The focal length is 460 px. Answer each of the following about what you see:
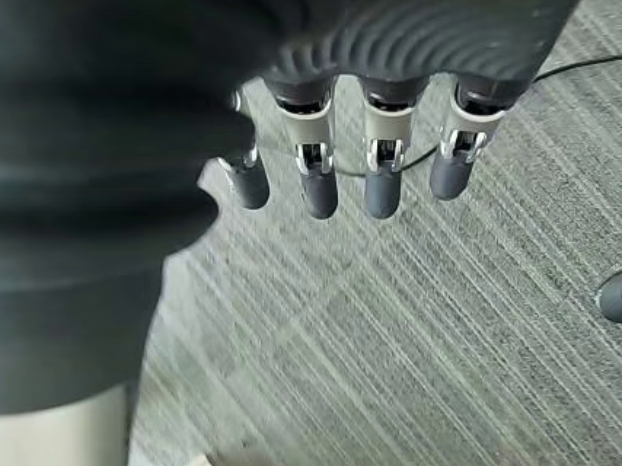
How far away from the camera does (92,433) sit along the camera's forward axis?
6.7cm

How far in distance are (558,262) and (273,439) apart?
559 mm

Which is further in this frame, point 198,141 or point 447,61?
point 447,61

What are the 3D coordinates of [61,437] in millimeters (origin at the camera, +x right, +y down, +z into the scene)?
(-34, 28, 64)

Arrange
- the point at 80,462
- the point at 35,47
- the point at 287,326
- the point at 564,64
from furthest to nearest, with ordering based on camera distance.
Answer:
the point at 287,326 > the point at 564,64 > the point at 80,462 > the point at 35,47

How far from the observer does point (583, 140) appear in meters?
0.562

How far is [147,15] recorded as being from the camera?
0.048m

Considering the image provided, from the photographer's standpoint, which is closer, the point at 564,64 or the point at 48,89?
the point at 48,89

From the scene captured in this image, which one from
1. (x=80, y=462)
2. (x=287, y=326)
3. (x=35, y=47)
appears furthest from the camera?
(x=287, y=326)

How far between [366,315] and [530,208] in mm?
282

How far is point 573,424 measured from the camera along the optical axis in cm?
59.5

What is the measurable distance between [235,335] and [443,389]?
0.366 metres

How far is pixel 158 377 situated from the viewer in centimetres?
89.1

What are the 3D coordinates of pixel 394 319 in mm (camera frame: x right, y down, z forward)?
(127, 134, 685)

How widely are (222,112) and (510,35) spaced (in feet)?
0.173

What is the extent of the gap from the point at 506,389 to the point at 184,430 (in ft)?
1.982

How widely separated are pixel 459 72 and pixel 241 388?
0.803 meters

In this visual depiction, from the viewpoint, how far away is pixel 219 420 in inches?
33.26

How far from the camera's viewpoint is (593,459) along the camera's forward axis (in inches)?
23.13

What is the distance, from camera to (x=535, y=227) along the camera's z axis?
59.3 centimetres

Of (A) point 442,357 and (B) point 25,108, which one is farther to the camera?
(A) point 442,357

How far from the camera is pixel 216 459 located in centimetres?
86.0

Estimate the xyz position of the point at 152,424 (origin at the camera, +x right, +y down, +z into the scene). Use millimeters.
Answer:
(-314, 383, 913)
